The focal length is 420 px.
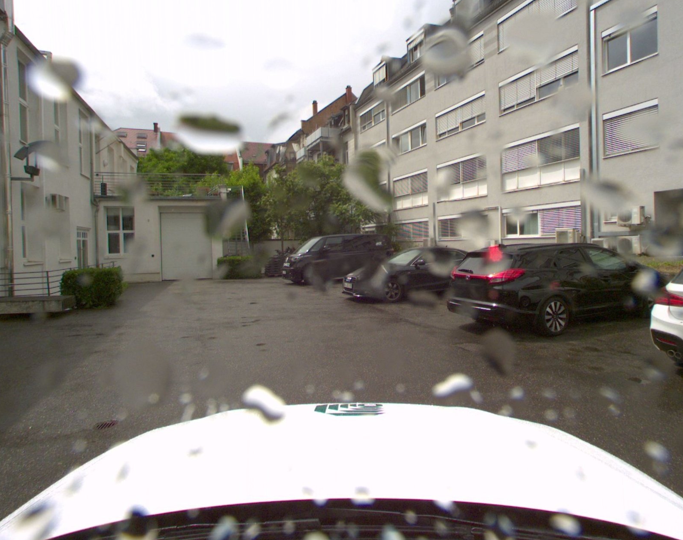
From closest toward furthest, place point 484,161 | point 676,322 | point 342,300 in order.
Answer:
point 676,322
point 342,300
point 484,161

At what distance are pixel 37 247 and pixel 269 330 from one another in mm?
10602

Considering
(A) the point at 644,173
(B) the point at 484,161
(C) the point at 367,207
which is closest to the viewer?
(A) the point at 644,173

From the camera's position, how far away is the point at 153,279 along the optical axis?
2012 centimetres

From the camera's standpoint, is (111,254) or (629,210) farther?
(111,254)

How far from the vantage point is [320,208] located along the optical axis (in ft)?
93.2

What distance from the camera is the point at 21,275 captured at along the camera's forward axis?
480 inches

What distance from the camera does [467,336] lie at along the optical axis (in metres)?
6.82

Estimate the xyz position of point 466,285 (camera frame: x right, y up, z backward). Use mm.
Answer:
(2100, -248, -7004)

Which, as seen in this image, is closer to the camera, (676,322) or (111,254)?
(676,322)

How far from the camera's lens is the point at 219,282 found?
686 inches

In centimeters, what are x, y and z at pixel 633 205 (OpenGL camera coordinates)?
(997, 218, -1406)

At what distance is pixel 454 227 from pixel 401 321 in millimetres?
16659

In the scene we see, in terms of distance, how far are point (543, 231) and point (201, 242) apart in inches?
643

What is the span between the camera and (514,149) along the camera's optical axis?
19.3 meters

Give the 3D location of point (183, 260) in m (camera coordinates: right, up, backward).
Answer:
(-7.99, 0.52, -21.08)

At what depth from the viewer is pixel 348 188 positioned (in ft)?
96.4

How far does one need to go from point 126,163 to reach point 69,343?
24.3 meters

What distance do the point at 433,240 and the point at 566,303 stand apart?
18555 mm

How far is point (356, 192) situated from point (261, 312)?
62.7ft

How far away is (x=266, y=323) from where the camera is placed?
8244 millimetres

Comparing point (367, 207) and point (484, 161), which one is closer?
point (484, 161)

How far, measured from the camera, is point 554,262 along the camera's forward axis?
680 cm
